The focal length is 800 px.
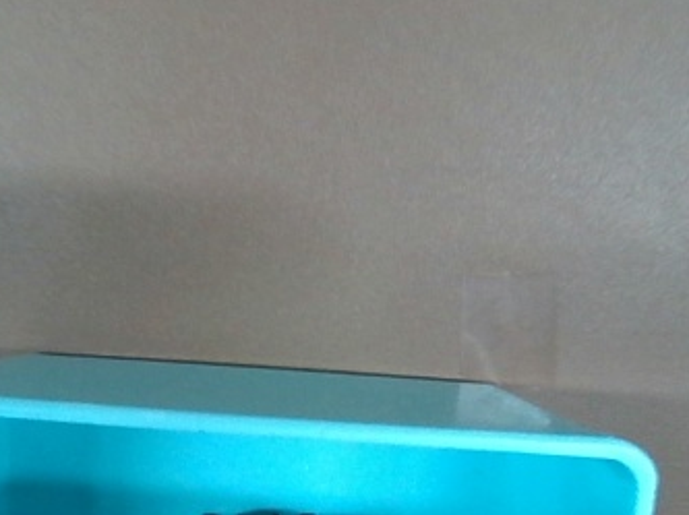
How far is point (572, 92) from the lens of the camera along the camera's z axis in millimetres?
201

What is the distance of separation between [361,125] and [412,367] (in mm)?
62

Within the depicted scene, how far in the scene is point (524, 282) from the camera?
0.669 feet

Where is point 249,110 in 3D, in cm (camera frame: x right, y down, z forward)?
(-2.3, -3.5, 19.7)

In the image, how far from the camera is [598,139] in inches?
7.96

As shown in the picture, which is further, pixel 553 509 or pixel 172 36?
pixel 172 36

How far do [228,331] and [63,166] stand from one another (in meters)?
0.058

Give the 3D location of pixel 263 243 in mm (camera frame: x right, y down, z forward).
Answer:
(-20, -3, 200)

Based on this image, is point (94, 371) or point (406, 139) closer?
point (94, 371)

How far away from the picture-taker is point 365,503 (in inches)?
8.18

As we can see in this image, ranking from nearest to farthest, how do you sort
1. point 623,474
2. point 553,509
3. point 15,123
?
point 623,474 → point 553,509 → point 15,123

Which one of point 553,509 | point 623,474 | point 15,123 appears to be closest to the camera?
point 623,474

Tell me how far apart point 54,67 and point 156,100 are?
0.026 metres

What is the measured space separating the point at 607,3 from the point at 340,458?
129 millimetres

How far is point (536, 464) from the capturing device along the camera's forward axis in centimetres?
18.9

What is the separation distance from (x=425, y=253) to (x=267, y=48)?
6.3cm

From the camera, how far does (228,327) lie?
0.201 m

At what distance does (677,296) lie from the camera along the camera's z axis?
0.677ft

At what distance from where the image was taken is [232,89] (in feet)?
0.646

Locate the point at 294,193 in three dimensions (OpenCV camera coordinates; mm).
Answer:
(-13, -15, 199)

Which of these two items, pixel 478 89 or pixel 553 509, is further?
pixel 478 89

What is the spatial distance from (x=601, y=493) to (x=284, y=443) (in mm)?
84

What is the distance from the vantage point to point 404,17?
19.8 cm
